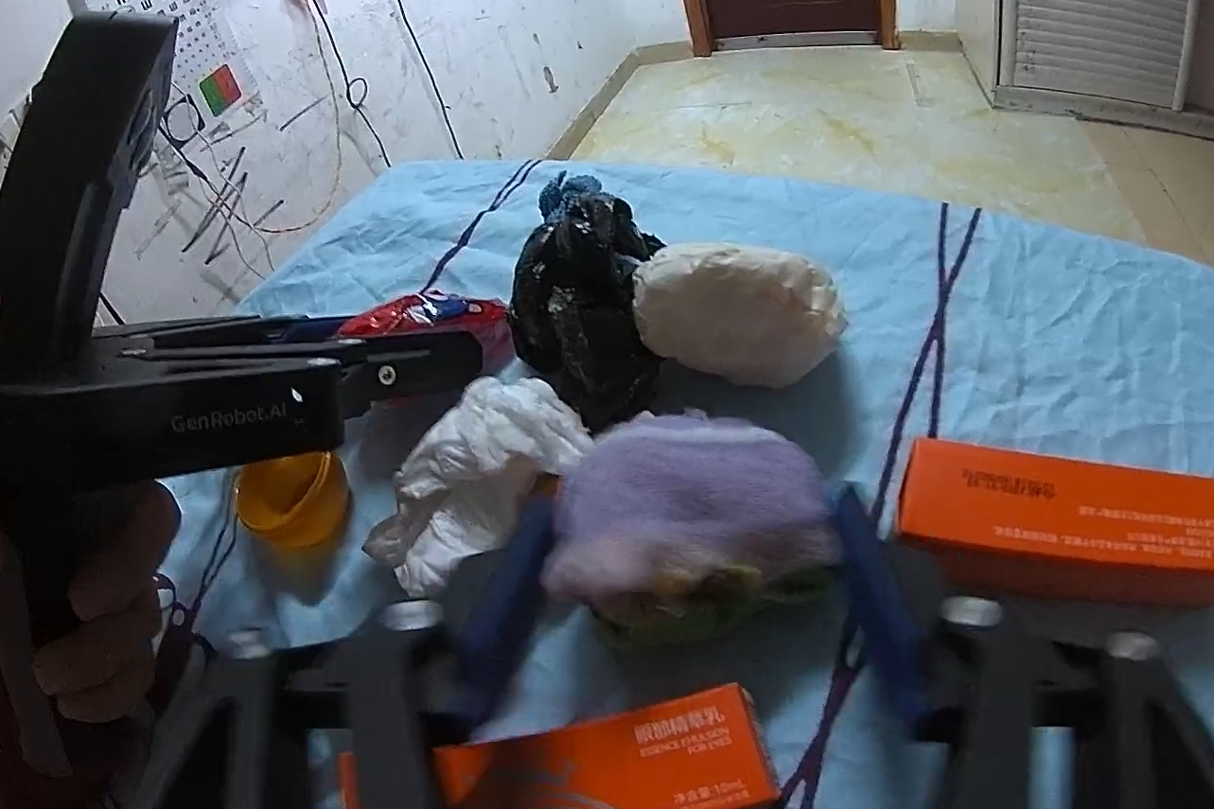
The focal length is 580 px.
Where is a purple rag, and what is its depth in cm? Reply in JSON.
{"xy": [667, 504], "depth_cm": 10.5}
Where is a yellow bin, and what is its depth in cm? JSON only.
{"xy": [278, 496], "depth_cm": 15.7}
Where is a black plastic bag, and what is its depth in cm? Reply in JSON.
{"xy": [572, 282], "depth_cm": 15.5}
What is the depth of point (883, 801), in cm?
8.8
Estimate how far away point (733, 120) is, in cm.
186.4
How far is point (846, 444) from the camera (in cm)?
14.7
